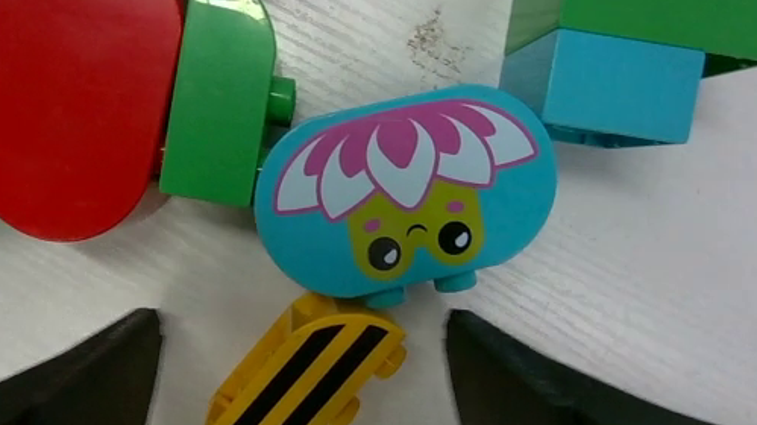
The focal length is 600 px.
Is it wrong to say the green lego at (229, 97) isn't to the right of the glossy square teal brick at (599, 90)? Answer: No
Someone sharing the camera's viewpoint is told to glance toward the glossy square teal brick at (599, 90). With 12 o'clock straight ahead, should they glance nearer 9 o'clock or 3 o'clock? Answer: 3 o'clock
